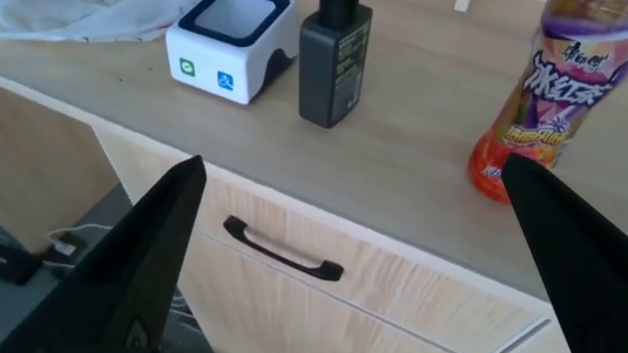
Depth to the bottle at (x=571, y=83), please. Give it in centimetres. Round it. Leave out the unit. 23
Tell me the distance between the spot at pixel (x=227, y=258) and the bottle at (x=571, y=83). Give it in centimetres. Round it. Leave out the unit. 44
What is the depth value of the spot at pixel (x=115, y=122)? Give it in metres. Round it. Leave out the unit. 0.39
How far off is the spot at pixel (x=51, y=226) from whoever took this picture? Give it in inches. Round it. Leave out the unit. 53
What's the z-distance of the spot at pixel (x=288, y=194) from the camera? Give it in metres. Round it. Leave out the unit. 0.34
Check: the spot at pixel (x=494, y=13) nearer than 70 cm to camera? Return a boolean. True
